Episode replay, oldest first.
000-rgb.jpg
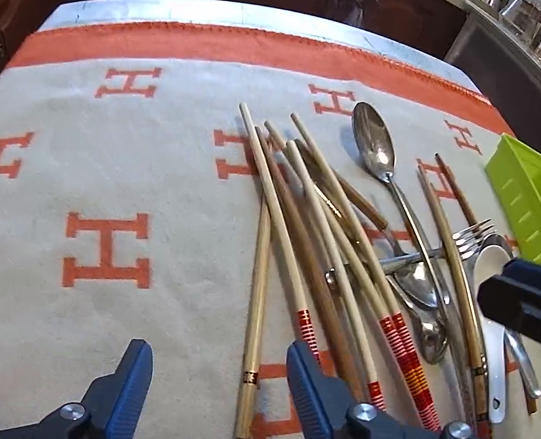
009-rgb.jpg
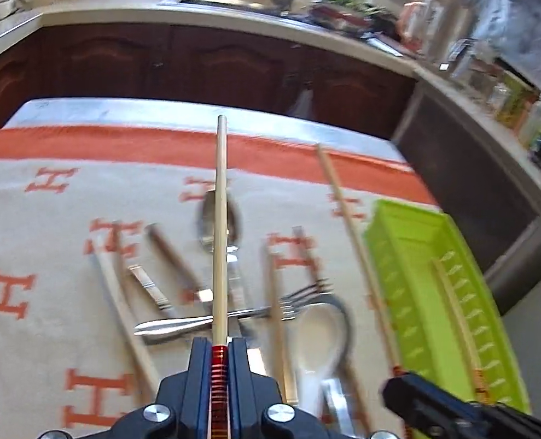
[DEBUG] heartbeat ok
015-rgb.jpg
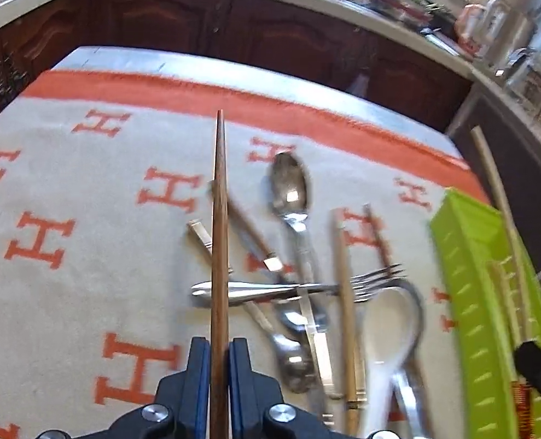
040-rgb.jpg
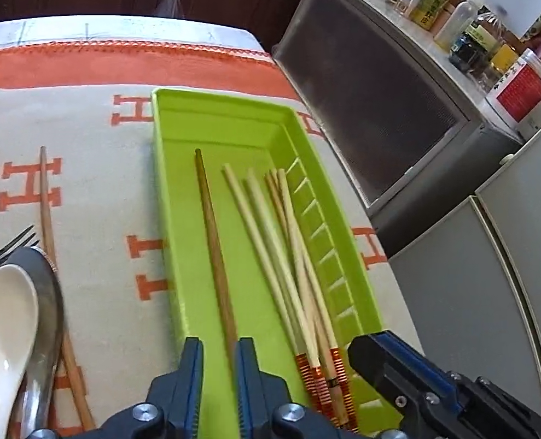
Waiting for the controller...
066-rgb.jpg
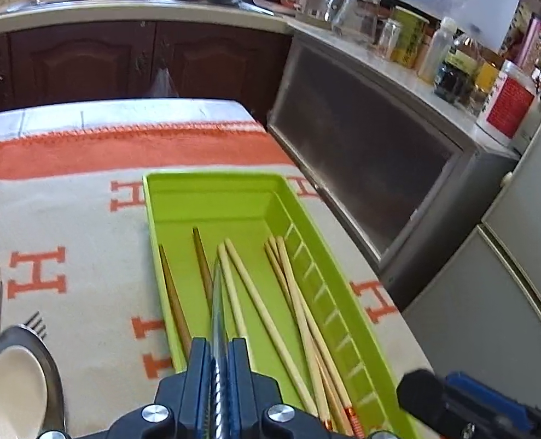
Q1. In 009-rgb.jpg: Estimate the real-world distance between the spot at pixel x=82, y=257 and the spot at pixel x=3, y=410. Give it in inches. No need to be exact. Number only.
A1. 6

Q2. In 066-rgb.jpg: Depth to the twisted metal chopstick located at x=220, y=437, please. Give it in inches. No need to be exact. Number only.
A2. 3

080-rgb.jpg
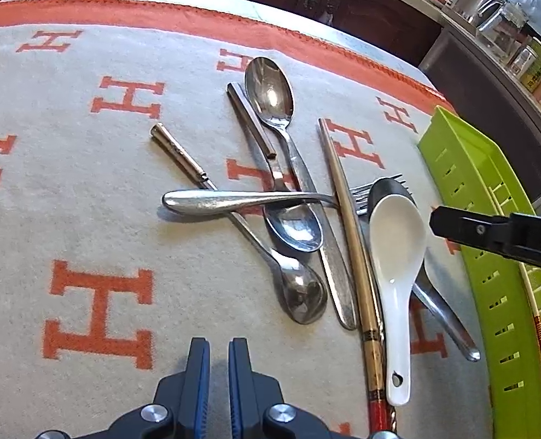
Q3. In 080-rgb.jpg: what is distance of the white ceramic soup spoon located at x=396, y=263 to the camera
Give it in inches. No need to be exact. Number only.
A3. 7

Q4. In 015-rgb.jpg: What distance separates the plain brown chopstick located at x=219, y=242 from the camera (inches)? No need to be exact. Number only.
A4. 6

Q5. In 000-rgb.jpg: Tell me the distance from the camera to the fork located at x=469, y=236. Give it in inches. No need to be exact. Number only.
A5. 9

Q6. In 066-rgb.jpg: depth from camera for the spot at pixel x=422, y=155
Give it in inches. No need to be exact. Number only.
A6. 22

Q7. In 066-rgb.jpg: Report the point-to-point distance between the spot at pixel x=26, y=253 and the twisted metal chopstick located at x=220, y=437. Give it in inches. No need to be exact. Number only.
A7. 8

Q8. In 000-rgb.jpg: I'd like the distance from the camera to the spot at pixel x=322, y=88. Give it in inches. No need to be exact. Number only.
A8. 11

